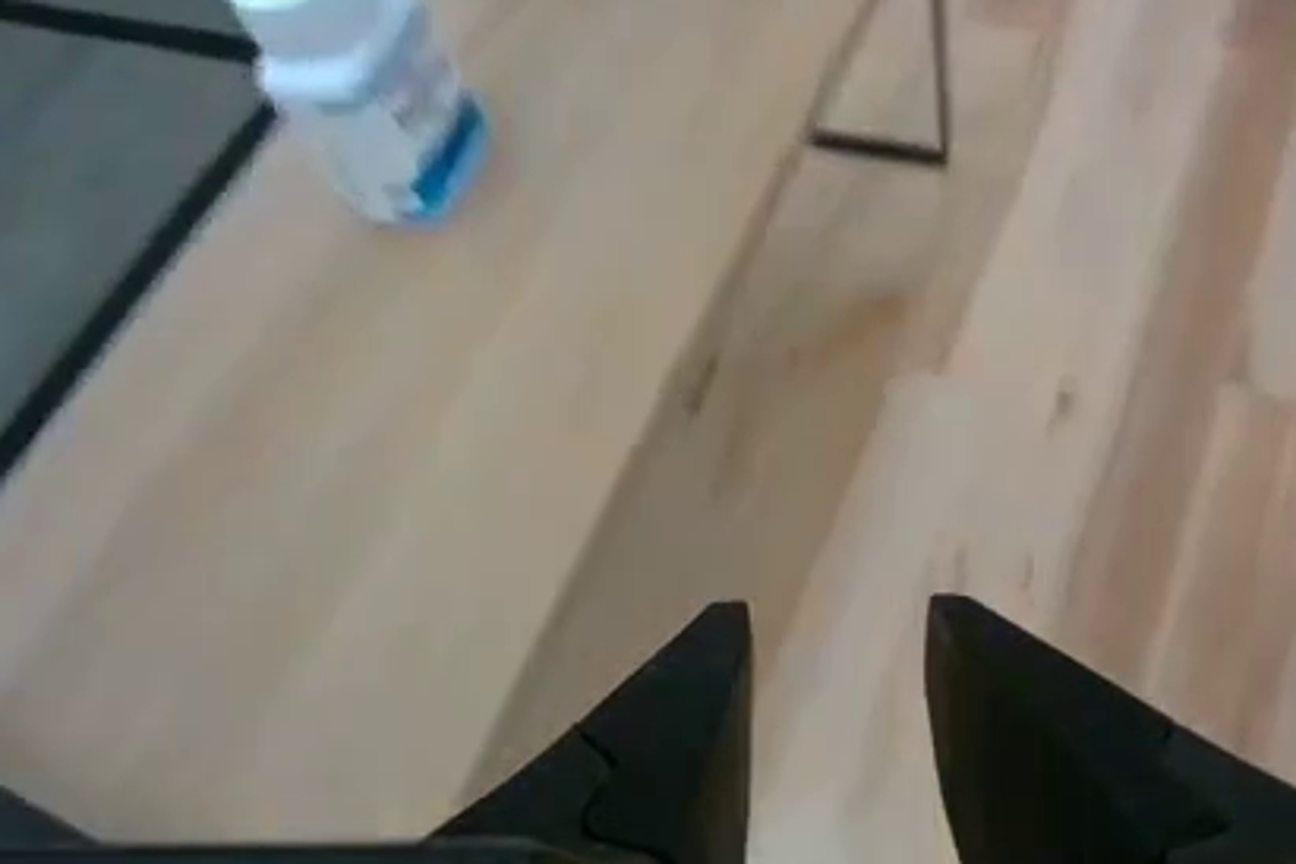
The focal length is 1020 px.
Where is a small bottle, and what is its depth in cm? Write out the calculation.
Location: (357, 74)
Edge pixels: (285, 119), (427, 15)
Span in pixels = sqrt((427 - 285)^2 + (119 - 15)^2) = 176 px
True span ≈ 5.5 cm
Distance = focal length * true span / span in pixels = 1020 * 5.5 / 176 = 31.9 cm
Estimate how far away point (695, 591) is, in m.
0.42
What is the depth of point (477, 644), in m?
0.26
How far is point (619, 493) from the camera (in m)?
0.28
